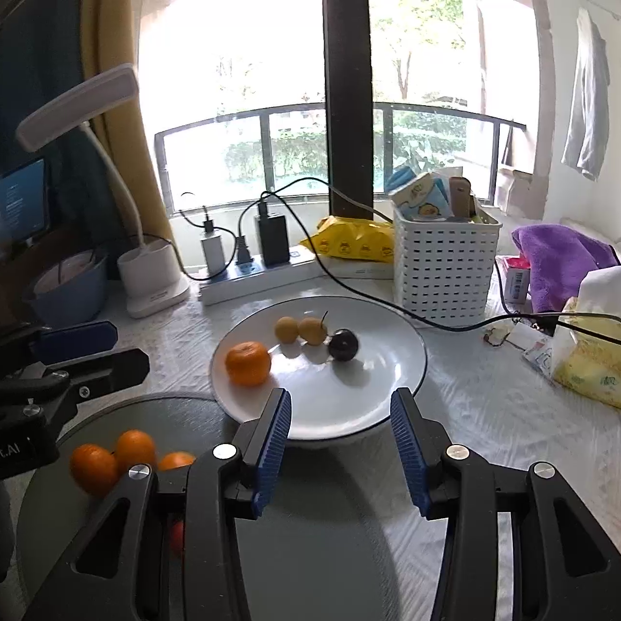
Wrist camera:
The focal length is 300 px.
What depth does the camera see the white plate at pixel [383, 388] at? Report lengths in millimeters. 230 mm.
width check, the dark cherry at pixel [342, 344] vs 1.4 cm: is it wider Yes.
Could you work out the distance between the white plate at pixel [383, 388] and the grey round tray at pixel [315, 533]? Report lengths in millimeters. 124 mm.
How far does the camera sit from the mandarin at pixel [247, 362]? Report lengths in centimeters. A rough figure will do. 23 cm.
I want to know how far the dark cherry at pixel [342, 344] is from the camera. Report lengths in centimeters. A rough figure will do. 26 cm.
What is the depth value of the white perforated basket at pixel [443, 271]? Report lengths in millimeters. 268 mm.
